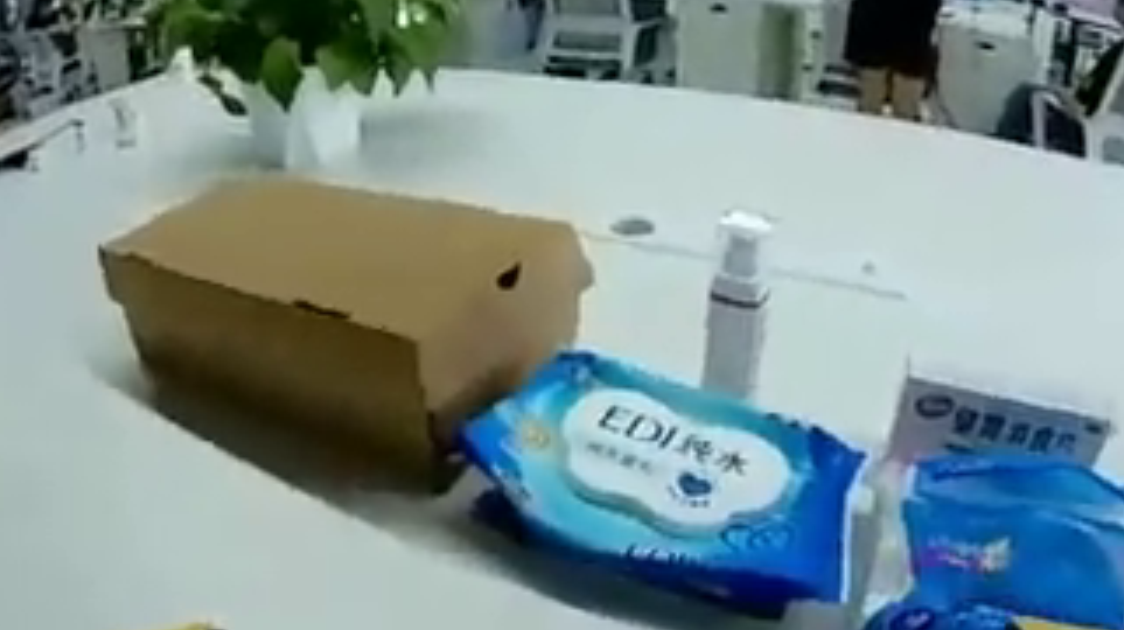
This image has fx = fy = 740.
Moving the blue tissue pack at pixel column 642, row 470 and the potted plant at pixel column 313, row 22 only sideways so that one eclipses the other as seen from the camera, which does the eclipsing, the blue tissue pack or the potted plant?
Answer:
the blue tissue pack
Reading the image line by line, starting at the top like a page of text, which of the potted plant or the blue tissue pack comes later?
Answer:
the blue tissue pack
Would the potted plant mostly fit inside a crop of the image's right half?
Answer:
no
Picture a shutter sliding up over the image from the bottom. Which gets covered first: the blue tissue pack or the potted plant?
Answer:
the blue tissue pack
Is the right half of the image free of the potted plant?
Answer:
yes
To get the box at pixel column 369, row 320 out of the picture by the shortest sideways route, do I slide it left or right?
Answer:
left
